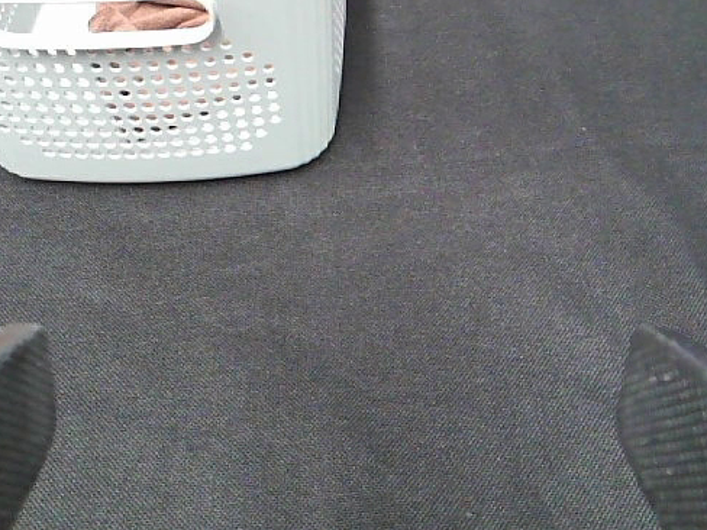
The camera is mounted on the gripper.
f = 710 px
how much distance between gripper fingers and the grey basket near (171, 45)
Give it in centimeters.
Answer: 27.7 cm
